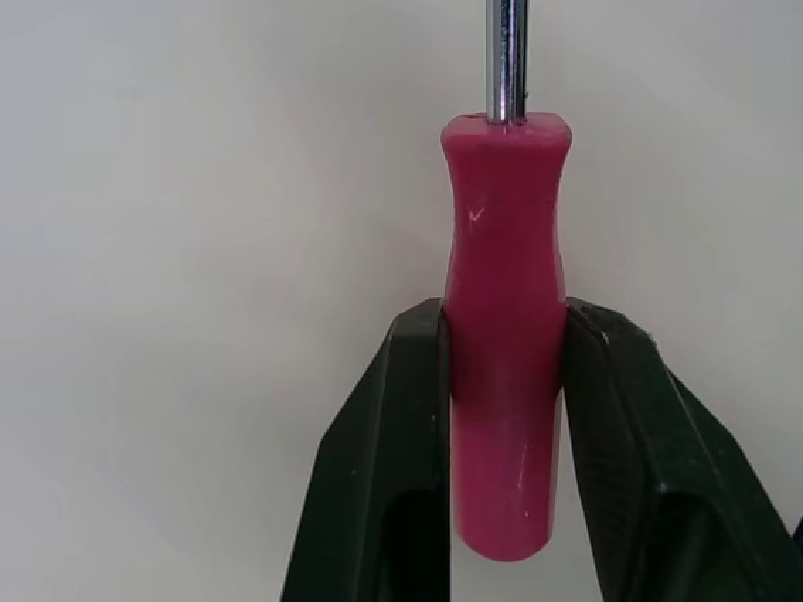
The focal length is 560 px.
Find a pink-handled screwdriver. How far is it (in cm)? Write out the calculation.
Location: (504, 301)
Endpoints: (453, 241), (555, 241)
Apparent span = 555 - 453 = 102 px
Physical span ≈ 1.5 cm
Distance from the camera = focal length * physical span / apparent span = 560 * 1.5 / 102 = 8.2 cm
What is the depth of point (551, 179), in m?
0.08
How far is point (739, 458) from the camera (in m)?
0.06
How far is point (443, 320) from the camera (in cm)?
8.6
